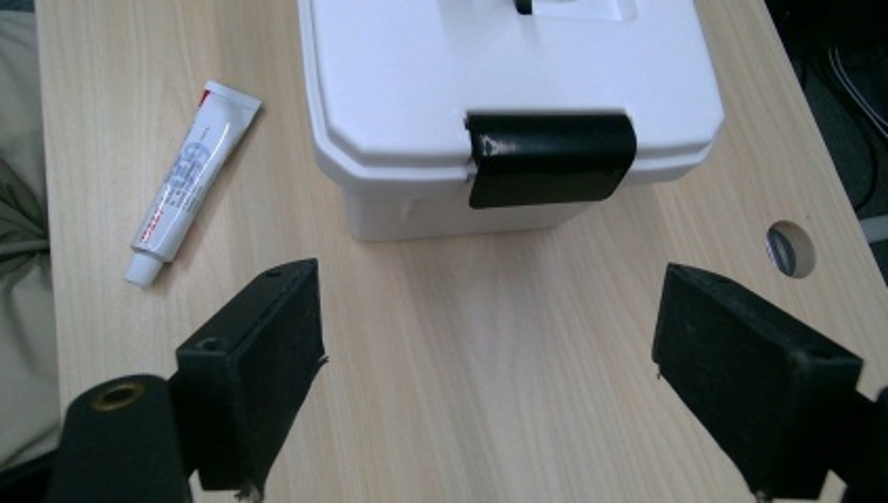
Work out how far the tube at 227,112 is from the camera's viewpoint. Approximately 28.8cm.
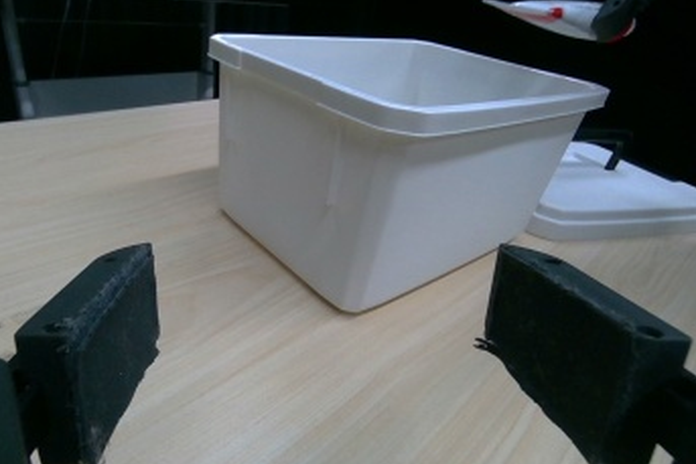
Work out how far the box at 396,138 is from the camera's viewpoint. Approximately 20.6cm.
